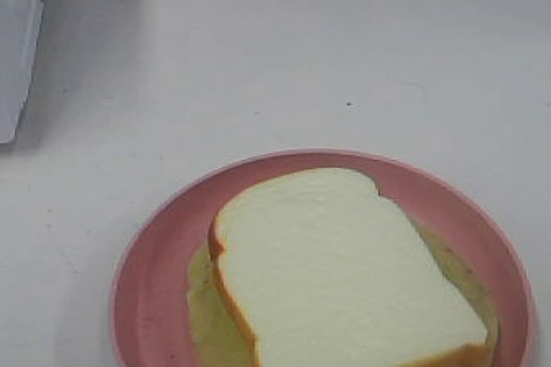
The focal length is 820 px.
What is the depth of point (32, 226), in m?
0.50
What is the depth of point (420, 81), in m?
0.56
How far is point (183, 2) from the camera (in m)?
0.64
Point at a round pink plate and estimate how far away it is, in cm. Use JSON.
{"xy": [152, 338], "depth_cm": 42.5}
